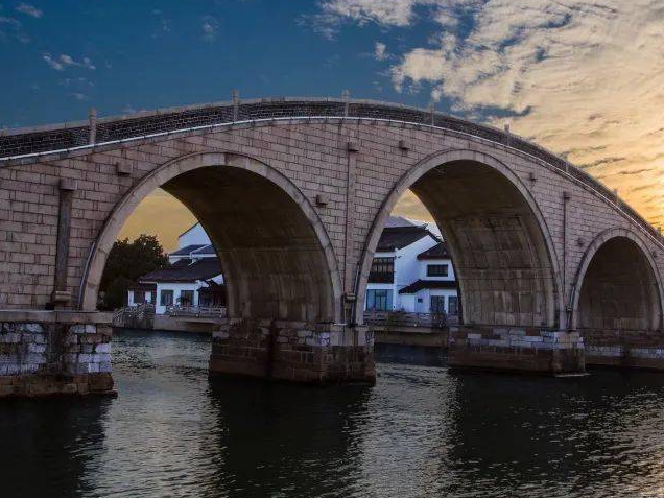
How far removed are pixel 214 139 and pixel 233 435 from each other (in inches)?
376

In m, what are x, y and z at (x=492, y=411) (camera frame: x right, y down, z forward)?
(4.73, 4.79, 23.65)

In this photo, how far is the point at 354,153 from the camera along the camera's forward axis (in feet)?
90.2

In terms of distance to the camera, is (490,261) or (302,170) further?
(490,261)

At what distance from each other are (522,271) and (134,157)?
21.5 meters

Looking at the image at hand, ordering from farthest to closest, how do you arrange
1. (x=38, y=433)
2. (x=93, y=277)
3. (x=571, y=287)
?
(x=571, y=287), (x=93, y=277), (x=38, y=433)

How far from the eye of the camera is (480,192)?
35.6 meters

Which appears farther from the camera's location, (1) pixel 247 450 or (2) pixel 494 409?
(2) pixel 494 409

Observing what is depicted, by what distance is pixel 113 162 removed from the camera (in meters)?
21.2

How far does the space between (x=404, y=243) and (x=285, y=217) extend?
3356 cm

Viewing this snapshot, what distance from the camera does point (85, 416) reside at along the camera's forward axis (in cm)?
1832

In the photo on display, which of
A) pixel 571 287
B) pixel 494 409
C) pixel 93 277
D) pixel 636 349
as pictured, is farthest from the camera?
pixel 636 349

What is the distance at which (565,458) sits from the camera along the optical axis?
16.9 meters

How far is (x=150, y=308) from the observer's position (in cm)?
6741

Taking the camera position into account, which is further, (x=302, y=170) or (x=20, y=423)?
(x=302, y=170)

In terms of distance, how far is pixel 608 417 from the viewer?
23728 mm

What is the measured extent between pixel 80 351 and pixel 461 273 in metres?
23.1

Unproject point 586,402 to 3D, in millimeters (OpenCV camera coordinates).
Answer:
(8614, 5183, 27100)

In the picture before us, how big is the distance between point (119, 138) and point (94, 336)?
17.8 ft

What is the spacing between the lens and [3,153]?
19375mm

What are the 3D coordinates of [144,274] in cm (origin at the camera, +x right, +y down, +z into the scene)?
(-1833, 241, 7794)

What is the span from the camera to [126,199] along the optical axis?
21.3 meters

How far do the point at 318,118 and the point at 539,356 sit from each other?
16.2 m
